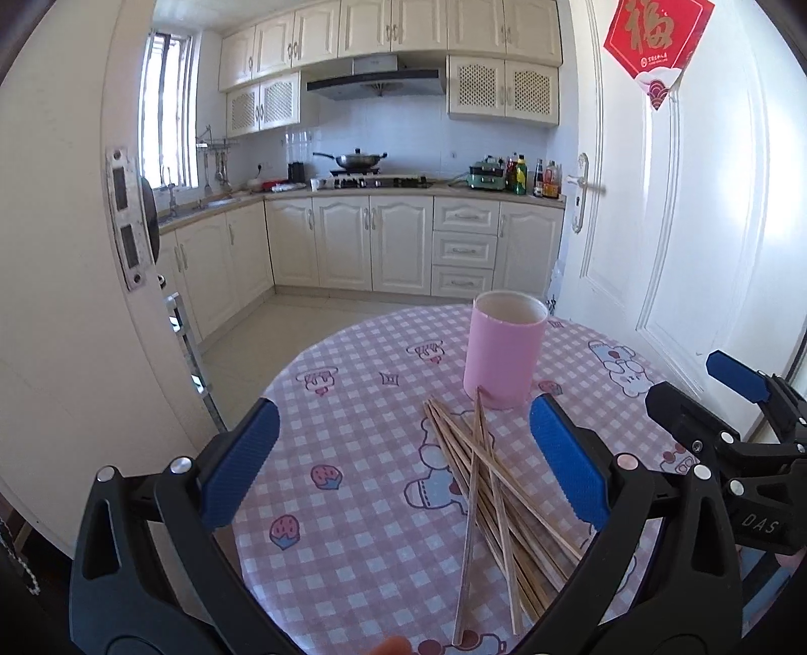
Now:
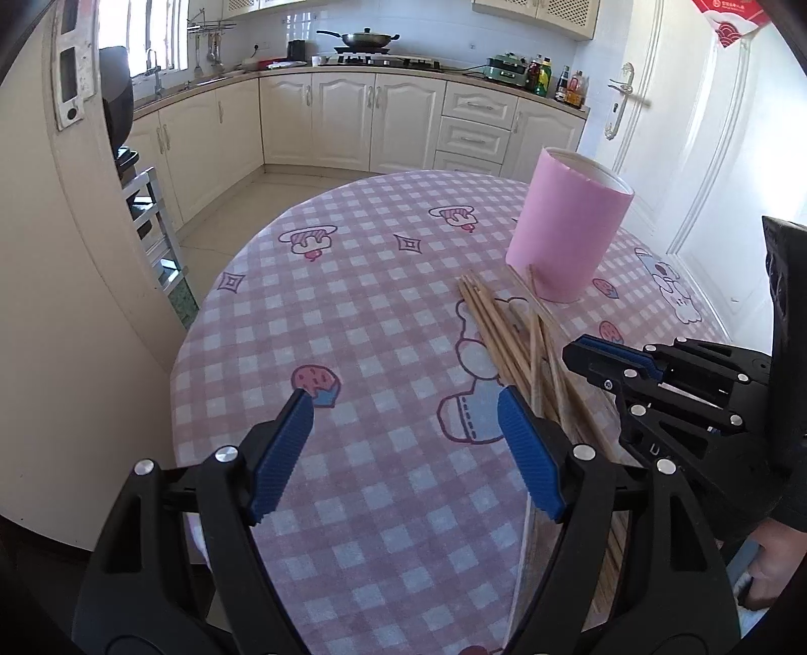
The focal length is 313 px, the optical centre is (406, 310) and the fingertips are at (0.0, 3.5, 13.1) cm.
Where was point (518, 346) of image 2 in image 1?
[462, 448]
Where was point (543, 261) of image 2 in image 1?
[487, 382]
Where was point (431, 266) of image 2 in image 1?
[405, 394]
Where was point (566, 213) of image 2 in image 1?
[491, 351]
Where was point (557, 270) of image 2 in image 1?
[498, 388]
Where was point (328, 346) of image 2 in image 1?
[333, 453]
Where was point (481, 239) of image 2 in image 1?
[445, 368]
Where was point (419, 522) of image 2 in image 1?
[391, 554]
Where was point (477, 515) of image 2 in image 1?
[429, 551]
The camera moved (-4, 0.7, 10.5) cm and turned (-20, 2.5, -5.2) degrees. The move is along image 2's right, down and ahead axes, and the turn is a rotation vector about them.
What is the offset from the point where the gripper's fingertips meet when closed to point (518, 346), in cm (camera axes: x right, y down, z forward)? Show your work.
In image 1: (462, 448)
Lens distortion: small
With the camera's turn undone = (462, 448) rotated by (20, -2.5, 5.2) degrees = (437, 334)
Parallax in x = 437 - 518 = -81 px
Pixels from centre = 437 - 406 = 31 px
Depth = (focal length × move right - pixels from centre × move ahead) / parallax = (313 × (-4) - 31 × 10.5) / (-81) = (-1252 - 325.5) / (-81) = -1577.5 / (-81) = 19.5 cm
Right of the camera ≈ 7.4 cm
Down from the camera ≈ 2.4 cm
From the fingertips = (right, down, depth) - fingertips = (7.4, 2.4, 19.5) - (0.0, 3.5, 13.1) = (7.4, -1.1, 6.4) cm
Would closing now pinch that exact spot? no
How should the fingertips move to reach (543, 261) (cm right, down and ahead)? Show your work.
In image 1: (487, 382)
Lens distortion: too large to triangulate
Estimated depth ≈ 21.9 cm
Right of the camera ≈ 10.5 cm
Down from the camera ≈ -3.8 cm
From the fingertips = (right, down, depth) - fingertips = (10.5, -3.8, 21.9) - (0.0, 3.5, 13.1) = (10.5, -7.3, 8.8) cm
Would closing now pinch that exact spot? no
